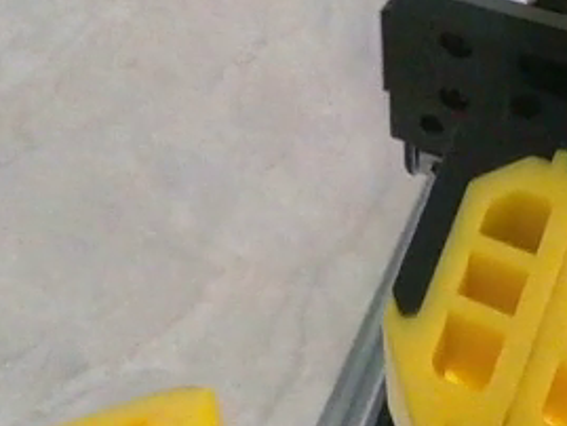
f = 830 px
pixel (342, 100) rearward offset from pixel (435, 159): 42.0 centimeters
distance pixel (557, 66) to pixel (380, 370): 43.1 centimeters
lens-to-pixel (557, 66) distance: 14.5 centimeters
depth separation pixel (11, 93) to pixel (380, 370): 10.9 centimeters
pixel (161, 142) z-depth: 49.9 centimeters
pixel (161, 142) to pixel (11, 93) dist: 8.8 centimeters
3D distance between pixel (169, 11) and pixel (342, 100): 14.9 centimeters
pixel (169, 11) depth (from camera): 52.8 centimeters
